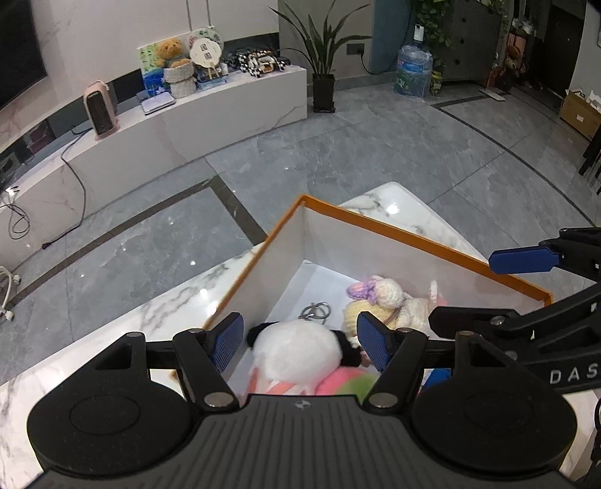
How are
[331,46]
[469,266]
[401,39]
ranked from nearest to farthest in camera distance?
[469,266] < [331,46] < [401,39]

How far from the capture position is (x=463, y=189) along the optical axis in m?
1.077

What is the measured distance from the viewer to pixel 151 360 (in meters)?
0.085

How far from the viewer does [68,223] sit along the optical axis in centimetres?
96.9

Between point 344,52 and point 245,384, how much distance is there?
1.998 metres

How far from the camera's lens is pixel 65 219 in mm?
946

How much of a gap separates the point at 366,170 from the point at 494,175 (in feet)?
2.317

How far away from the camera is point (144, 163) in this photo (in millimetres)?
1074

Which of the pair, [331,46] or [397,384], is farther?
[331,46]

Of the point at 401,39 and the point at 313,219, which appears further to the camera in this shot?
the point at 401,39

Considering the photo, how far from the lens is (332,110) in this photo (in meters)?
1.496

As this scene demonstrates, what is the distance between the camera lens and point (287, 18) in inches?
42.87

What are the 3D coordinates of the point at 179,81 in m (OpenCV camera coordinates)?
(-0.548, -0.765, 0.995)

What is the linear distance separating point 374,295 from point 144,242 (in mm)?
940

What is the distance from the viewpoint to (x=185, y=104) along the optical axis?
3.310 ft

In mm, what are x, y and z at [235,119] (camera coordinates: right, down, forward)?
(-322, -638, 1212)

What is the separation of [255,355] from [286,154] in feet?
3.702

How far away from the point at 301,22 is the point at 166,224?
4.160 ft

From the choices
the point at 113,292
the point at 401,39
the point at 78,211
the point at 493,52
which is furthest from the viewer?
the point at 493,52

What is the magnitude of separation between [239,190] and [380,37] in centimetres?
162.1

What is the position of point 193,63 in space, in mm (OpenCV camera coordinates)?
(-500, -865, 999)

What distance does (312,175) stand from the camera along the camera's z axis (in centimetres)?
111.9

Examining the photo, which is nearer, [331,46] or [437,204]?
[437,204]
